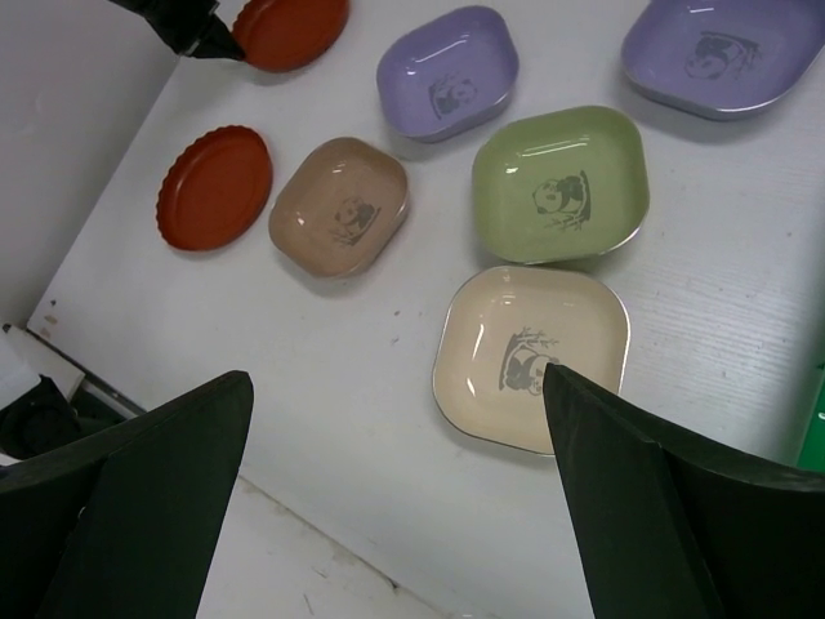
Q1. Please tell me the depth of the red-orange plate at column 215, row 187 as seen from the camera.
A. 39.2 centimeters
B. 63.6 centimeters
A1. B

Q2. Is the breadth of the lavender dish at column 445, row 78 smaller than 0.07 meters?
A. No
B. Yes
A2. A

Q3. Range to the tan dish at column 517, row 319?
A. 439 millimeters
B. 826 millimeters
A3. A

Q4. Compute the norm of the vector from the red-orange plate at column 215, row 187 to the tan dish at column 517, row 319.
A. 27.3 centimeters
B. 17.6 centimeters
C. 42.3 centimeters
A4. C

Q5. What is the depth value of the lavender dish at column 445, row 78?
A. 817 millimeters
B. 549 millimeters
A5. B

